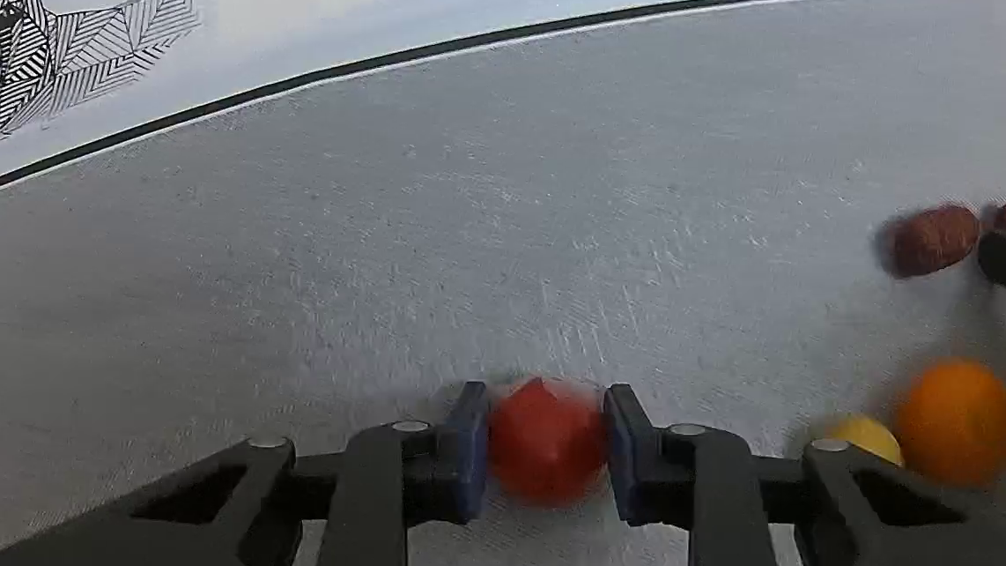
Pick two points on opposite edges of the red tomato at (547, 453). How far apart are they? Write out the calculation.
Actual span ≈ 2.6 cm
Opposite edges: (547, 386), (547, 505)
Span in pixels = 505 − 386 = 119 px
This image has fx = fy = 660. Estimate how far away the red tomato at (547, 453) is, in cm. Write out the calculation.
Distance = focal length × actual span ÷ span in pixels = 660 × 2.6 ÷ 119 = 14.4 cm
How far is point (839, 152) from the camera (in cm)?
21.6
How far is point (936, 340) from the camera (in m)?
0.18
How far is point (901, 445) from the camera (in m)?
0.16
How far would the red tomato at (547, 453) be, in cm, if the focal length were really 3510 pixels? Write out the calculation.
Distance = focal length × actual span ÷ span in pixels = 3510 × 2.6 ÷ 119 = 76.7 cm
